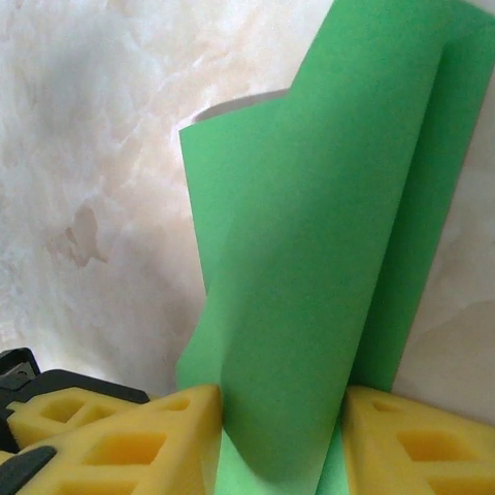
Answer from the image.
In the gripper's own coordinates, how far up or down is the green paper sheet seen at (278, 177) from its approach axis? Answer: 5.2 cm up
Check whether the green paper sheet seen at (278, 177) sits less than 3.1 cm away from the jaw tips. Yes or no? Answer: No
